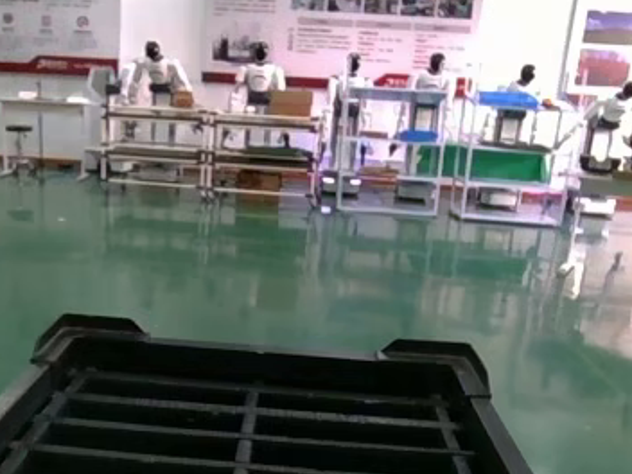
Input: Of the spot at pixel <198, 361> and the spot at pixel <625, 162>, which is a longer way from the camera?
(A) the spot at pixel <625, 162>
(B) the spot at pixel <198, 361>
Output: (A) the spot at pixel <625, 162>
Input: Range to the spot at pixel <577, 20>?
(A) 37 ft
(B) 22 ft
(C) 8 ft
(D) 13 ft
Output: (B) 22 ft
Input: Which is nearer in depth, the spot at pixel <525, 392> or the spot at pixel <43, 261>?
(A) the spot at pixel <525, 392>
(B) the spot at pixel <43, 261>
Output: (A) the spot at pixel <525, 392>
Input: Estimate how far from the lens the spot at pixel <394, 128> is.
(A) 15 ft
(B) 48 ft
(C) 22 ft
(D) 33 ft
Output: (C) 22 ft
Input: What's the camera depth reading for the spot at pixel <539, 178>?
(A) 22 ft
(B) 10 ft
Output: (A) 22 ft
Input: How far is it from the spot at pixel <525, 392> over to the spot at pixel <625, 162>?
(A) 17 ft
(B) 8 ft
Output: (B) 8 ft
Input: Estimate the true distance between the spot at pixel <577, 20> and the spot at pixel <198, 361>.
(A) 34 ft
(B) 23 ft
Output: (B) 23 ft
